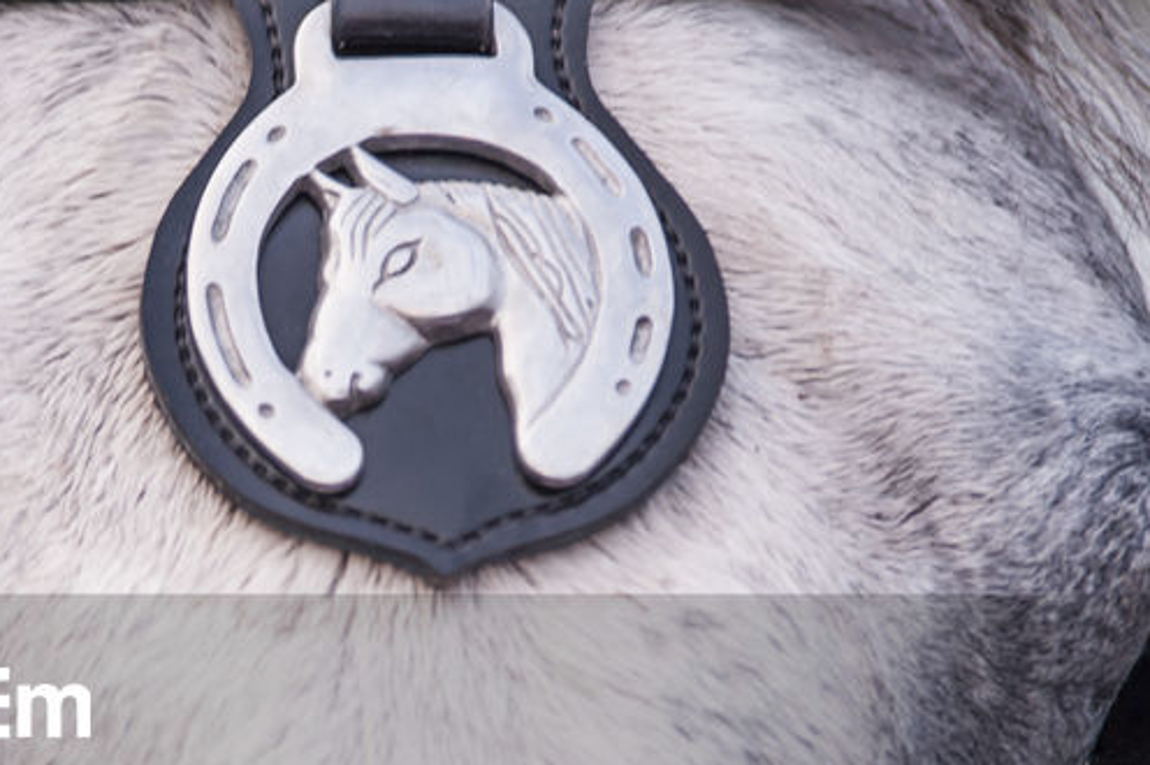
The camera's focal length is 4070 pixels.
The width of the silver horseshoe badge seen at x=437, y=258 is 0.066 m.
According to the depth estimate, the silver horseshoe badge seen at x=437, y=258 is 0.554 m from the camera.
